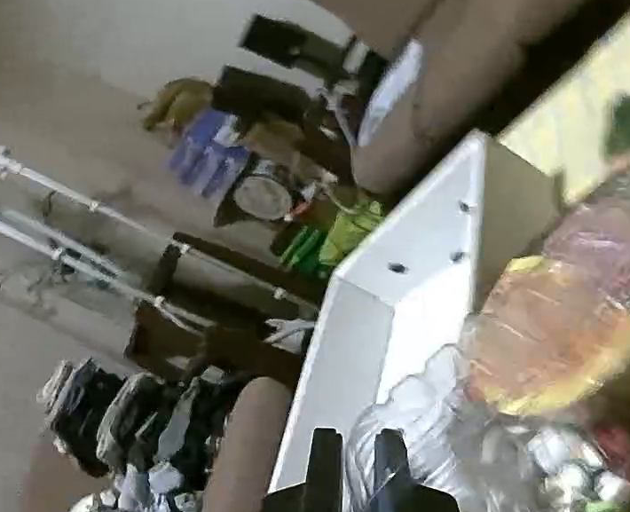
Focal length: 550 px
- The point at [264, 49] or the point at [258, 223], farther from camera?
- The point at [258, 223]
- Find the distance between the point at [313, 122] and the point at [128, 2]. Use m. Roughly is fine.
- About 1.2 meters
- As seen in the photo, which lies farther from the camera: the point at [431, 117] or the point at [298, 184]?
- The point at [298, 184]
